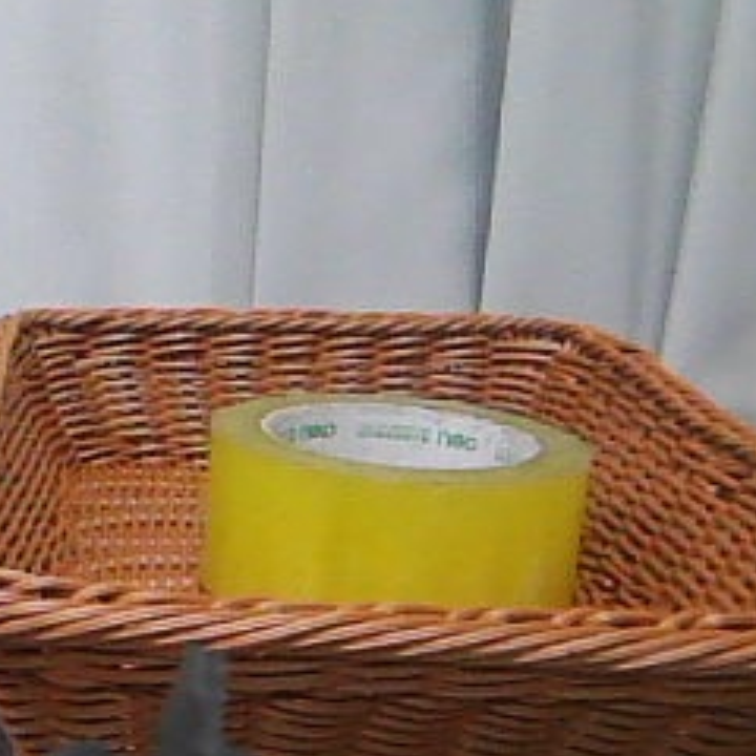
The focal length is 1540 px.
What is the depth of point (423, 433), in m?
0.492
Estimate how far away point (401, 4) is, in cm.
73.7
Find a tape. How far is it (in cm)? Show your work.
Pixel: (344, 499)
Opposite edges: (209, 491), (583, 507)
Apparent size = √((583 - 209)² + (507 - 491)²) = 374 px
Physical size ≈ 10.4 cm
Depth = focal length × physical size / apparent size = 1540 × 10.4 / 374 = 42.8 cm
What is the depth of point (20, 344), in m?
0.584
